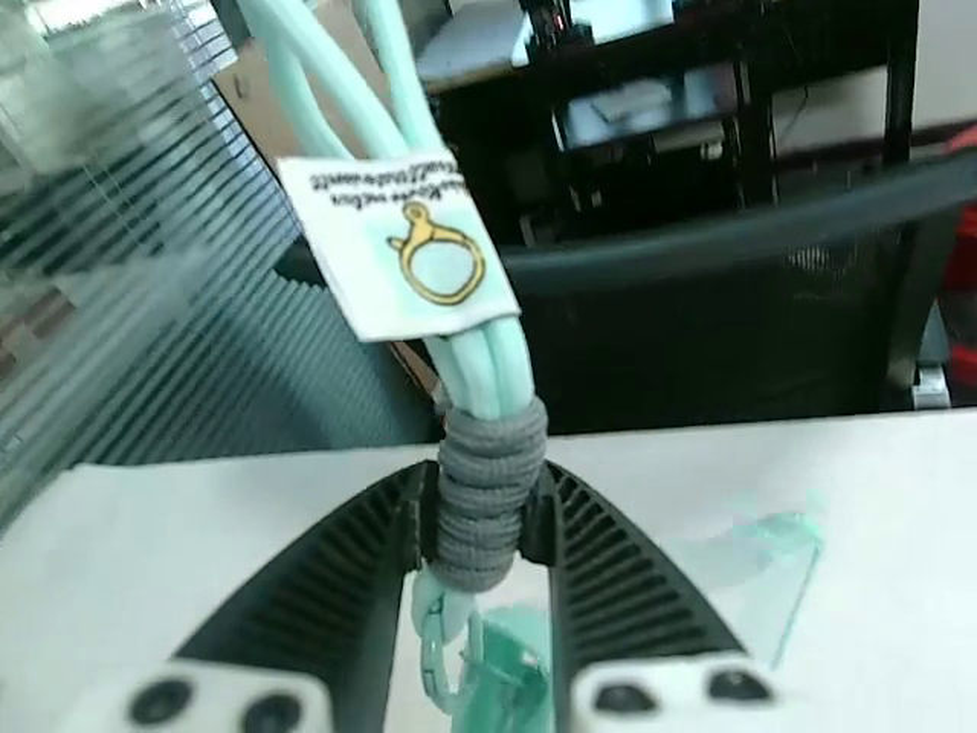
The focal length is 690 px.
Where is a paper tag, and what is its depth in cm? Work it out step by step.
Location: (394, 229)
Opposite edges: (322, 270), (474, 203)
Apparent size = √((474 − 322)² + (270 − 203)²) = 166 px
Physical size ≈ 2.8 cm
Depth = focal length × physical size / apparent size = 690 × 2.8 / 166 = 11.6 cm
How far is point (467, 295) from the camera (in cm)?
11.4
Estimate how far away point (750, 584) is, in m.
0.435
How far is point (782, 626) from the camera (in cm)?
41.0
